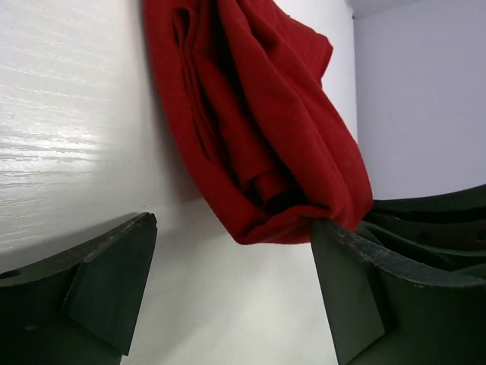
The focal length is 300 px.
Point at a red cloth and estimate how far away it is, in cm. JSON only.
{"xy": [269, 151], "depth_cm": 15.7}
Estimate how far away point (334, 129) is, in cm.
18.0
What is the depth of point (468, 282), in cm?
5.7
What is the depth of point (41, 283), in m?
0.068
